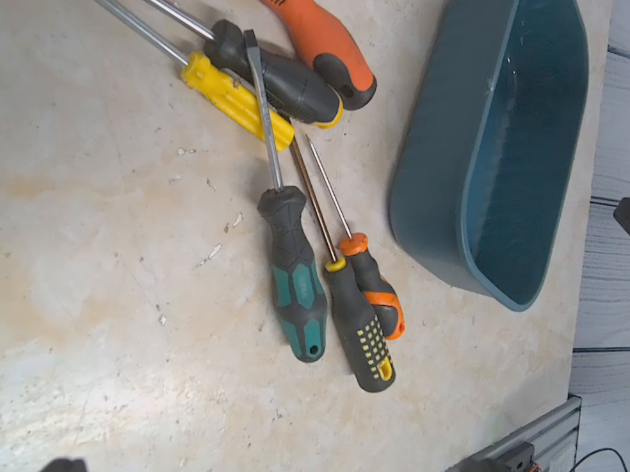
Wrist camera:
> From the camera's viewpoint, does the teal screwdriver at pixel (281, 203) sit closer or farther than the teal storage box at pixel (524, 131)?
closer
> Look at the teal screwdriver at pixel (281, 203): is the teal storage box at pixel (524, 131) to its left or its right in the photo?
right
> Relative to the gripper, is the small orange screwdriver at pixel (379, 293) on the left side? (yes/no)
no
